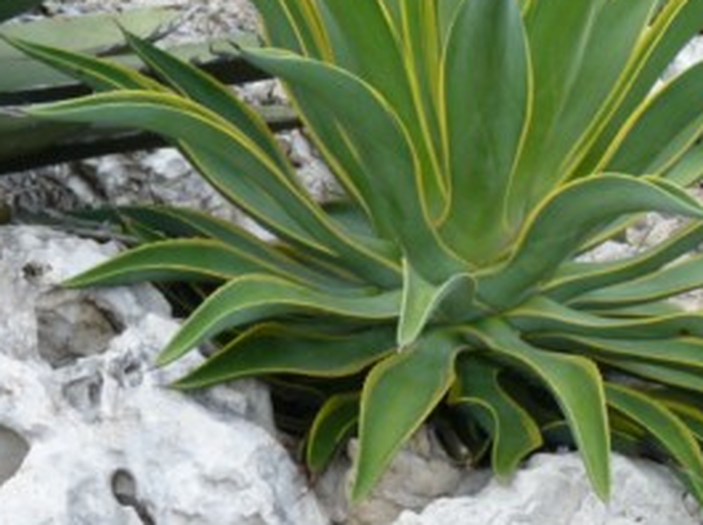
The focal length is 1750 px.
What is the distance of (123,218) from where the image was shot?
2.77m

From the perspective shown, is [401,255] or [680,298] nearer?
[401,255]

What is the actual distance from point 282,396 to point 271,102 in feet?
2.32

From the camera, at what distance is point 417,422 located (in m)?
2.32

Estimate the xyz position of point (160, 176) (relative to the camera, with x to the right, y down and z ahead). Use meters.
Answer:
(-0.34, -0.16, 3.17)

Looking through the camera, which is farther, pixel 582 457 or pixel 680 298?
pixel 680 298

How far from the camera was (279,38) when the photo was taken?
102 inches

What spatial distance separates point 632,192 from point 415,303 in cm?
31

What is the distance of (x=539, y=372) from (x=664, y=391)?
1.05 feet

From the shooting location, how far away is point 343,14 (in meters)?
2.39

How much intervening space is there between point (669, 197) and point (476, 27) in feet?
1.11

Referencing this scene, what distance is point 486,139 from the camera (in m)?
2.33

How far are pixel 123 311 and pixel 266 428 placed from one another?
269mm

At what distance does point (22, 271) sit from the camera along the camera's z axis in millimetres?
2530

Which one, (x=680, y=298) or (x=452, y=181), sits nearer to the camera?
(x=452, y=181)

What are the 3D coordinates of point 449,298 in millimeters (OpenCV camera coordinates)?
(133, 49, 2372)

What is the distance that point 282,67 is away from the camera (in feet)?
7.05

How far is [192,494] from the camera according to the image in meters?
2.30

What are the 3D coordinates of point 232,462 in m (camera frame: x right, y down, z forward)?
(-0.16, 0.26, 2.34)

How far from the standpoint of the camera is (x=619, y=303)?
252 cm

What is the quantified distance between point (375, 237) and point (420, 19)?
323 mm
